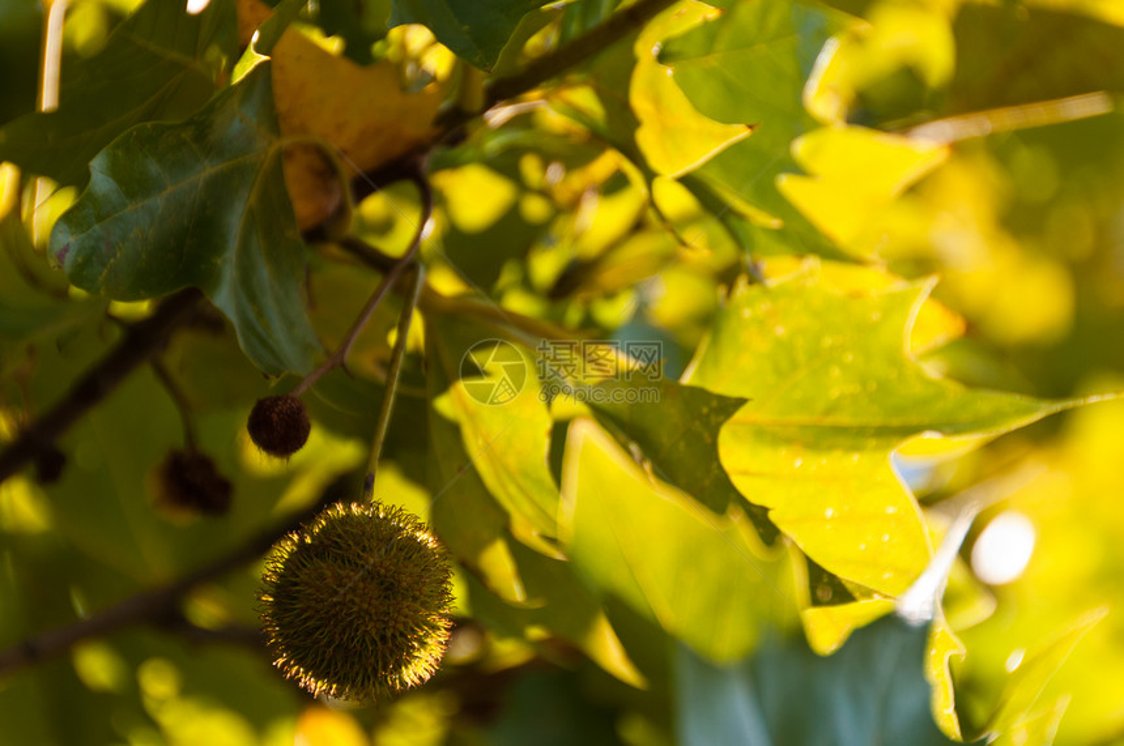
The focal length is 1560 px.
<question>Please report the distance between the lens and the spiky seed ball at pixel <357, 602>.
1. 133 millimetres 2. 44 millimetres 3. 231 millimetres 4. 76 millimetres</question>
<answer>3</answer>
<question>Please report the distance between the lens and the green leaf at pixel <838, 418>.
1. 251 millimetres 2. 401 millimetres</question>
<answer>1</answer>
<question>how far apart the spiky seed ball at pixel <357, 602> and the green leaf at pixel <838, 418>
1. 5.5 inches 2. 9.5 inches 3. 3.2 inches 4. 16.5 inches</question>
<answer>3</answer>
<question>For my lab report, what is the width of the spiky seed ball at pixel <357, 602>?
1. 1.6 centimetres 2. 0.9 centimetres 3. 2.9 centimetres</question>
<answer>3</answer>
